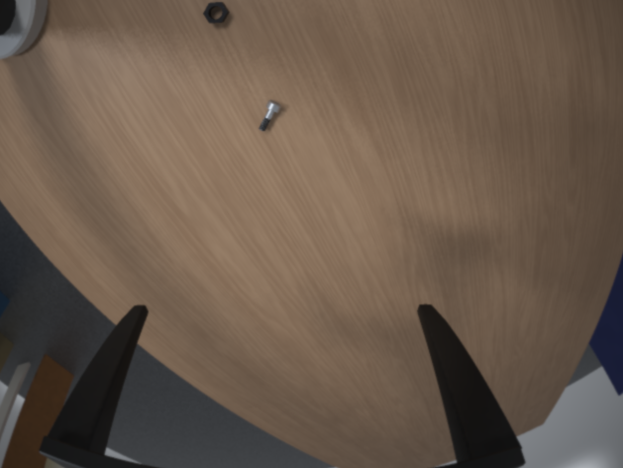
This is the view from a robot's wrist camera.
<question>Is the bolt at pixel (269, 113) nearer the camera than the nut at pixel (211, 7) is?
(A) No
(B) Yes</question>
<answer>A</answer>
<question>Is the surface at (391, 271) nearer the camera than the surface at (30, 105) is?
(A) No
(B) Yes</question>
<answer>A</answer>
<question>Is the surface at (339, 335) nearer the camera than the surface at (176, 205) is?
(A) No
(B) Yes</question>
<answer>A</answer>
